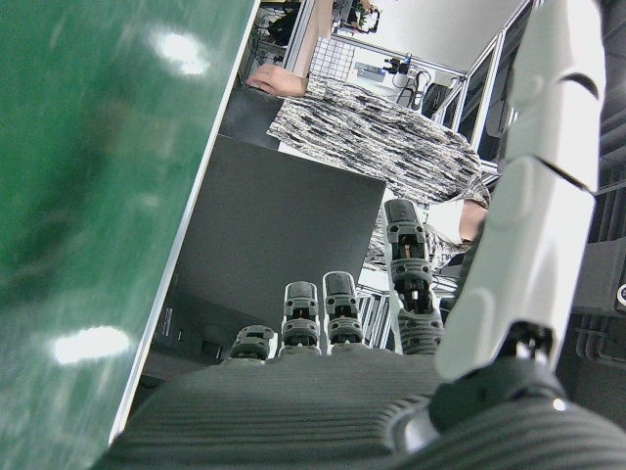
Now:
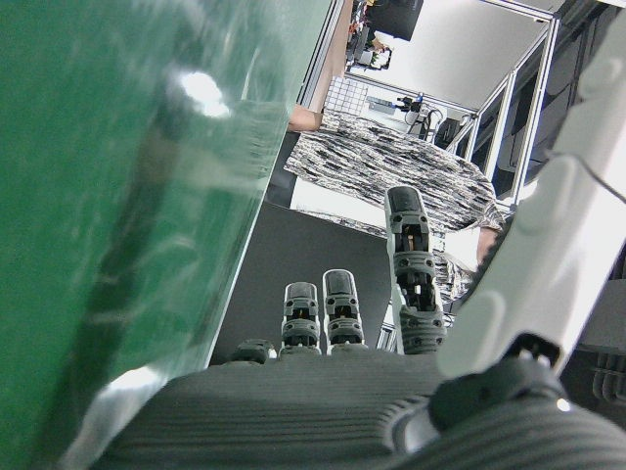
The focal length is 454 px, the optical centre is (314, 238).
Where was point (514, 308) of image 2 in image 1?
moved
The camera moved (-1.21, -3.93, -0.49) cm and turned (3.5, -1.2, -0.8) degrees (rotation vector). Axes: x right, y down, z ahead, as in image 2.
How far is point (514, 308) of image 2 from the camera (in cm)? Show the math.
Same point in image 1: it moved, so can't triangulate
Depth ≈ 6.8 cm
